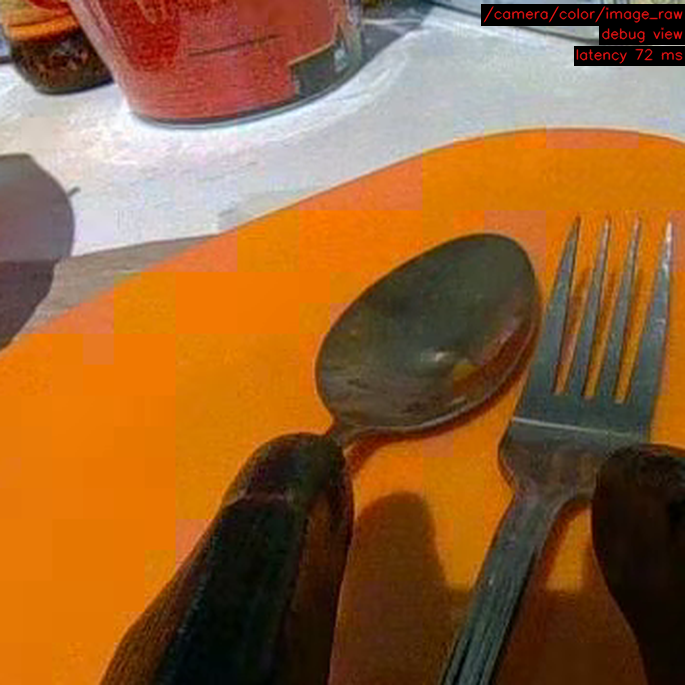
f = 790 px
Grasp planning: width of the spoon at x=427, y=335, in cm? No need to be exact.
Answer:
5 centimeters.
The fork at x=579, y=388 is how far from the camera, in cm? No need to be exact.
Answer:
14 centimeters.
